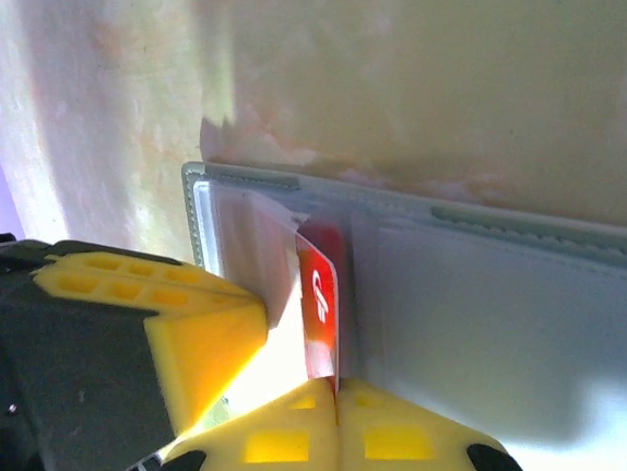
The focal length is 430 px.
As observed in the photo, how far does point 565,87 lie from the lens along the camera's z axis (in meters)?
0.064

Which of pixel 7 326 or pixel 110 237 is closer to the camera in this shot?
pixel 7 326

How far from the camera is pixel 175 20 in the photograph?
5.46 inches

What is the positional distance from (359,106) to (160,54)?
9.4 centimetres

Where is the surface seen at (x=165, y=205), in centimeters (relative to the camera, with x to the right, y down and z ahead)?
(-6.5, -1.3, 18.9)

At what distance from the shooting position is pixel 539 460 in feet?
0.288

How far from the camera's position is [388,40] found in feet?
0.277

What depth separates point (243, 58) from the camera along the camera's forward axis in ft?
0.392

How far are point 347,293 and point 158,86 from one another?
109mm

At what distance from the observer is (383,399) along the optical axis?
7.9cm

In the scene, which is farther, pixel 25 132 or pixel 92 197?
pixel 25 132

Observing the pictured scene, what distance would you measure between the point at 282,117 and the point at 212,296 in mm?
56

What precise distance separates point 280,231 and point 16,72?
296 mm

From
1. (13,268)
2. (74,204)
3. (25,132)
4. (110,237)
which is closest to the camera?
(13,268)

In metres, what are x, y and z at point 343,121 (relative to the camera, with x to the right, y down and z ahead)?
(0.007, -0.027, 0.100)

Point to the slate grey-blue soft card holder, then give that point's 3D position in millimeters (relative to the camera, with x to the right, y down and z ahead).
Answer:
[500,333], at (39, 20, 86)

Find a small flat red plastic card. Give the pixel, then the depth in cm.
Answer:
(320,305), 9.5 cm

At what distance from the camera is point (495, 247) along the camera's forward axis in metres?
0.081

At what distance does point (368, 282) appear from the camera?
0.109 metres
